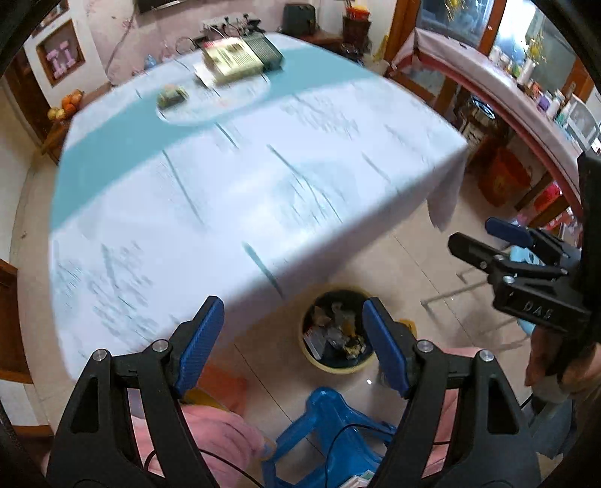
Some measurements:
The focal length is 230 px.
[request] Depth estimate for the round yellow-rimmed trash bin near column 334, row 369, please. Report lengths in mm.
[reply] 522
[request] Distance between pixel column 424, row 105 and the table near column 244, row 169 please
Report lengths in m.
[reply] 0.350
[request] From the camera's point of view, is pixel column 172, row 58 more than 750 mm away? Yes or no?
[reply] yes
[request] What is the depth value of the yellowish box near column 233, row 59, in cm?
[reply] 32.0
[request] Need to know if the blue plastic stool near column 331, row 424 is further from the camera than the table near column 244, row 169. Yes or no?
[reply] yes
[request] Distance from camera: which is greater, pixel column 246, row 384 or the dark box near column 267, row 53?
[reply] pixel column 246, row 384
